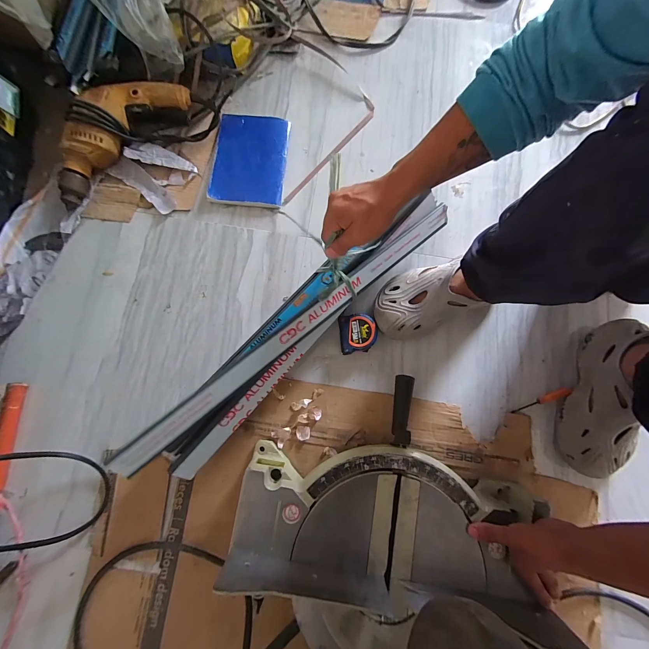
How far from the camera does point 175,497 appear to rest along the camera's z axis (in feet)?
1.66

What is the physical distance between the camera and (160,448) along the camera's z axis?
38.2cm

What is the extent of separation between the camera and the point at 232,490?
518 millimetres

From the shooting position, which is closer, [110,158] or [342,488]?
[342,488]

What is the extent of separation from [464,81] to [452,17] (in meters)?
0.18

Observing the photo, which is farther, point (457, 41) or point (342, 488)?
point (457, 41)

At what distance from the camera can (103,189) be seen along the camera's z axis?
1.974 feet

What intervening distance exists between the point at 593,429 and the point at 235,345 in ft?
2.03

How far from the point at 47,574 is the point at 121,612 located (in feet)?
0.46

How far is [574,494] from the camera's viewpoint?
0.52m

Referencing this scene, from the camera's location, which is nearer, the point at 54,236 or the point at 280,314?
the point at 280,314

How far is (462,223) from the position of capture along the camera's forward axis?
61.0cm

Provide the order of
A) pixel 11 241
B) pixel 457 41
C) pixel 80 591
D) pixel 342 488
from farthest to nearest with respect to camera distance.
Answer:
pixel 457 41 > pixel 11 241 > pixel 80 591 > pixel 342 488

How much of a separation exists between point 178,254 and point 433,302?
19.19 inches

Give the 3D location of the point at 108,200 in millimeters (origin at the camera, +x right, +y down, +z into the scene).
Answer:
(-435, -251, 598)

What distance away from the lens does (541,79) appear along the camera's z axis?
259 mm

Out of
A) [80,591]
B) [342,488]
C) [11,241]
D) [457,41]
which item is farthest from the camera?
[457,41]

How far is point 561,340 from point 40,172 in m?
1.10

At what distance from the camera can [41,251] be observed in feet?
1.91

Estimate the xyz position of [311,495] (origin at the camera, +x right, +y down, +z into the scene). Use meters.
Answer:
(-0.019, 0.254, 0.441)

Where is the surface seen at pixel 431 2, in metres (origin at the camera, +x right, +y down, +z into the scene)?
(0.255, -0.768, 0.708)

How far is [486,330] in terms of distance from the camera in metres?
0.56

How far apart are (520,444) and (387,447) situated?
259 mm
